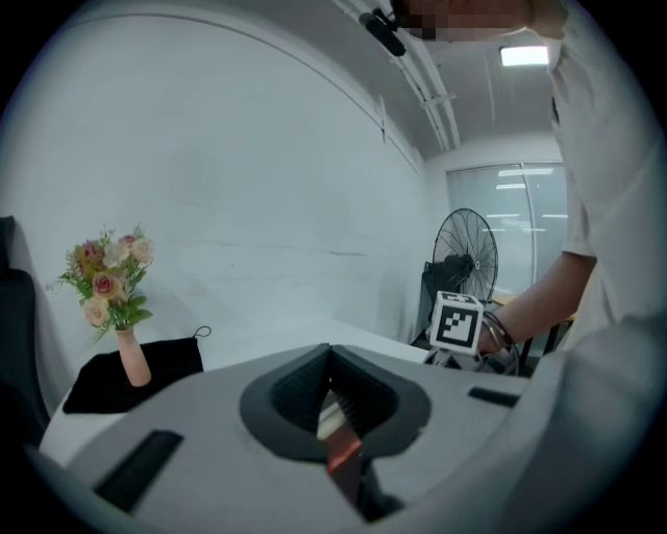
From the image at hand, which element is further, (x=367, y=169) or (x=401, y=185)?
(x=401, y=185)

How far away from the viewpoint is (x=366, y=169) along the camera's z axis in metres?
0.86

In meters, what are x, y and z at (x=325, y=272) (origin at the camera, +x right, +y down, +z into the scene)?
(-0.038, 0.024, 0.680)

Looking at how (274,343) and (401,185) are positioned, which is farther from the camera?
(401,185)

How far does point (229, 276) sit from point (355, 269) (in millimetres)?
590

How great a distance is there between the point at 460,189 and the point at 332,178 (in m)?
2.04

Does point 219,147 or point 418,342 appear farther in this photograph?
point 418,342

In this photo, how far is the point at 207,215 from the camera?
0.36 metres

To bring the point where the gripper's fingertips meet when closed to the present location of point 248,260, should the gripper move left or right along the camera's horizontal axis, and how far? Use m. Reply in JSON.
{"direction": "left", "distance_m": 0.276}

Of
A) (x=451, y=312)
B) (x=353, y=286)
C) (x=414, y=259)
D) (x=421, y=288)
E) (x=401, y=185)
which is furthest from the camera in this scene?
(x=421, y=288)

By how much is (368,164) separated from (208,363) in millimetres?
1192

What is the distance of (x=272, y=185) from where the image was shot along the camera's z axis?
48.7 cm

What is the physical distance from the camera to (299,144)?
1.781 feet

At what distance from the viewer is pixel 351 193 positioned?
30.42 inches

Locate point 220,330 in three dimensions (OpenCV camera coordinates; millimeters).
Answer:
(-347, 192, 399)

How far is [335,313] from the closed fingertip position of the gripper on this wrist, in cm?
65.3

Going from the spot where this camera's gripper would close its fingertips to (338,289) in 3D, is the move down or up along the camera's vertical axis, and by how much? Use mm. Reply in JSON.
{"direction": "down", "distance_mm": 53}

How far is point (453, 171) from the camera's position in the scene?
1672 millimetres

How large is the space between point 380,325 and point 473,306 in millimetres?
1003

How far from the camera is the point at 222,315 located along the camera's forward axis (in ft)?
1.33

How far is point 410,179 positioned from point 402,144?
1.363 ft

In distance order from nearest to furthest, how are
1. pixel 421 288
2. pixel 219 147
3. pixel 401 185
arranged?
pixel 219 147
pixel 401 185
pixel 421 288

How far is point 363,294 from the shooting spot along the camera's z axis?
0.89 metres

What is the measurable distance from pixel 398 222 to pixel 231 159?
116.0 centimetres

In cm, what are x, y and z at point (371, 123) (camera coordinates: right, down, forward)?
(27.6, -106.9, 91.2)

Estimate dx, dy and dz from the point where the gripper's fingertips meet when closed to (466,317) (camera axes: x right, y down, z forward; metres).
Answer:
(0.167, 0.014, 0.058)

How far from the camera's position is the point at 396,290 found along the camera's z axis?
121.7cm
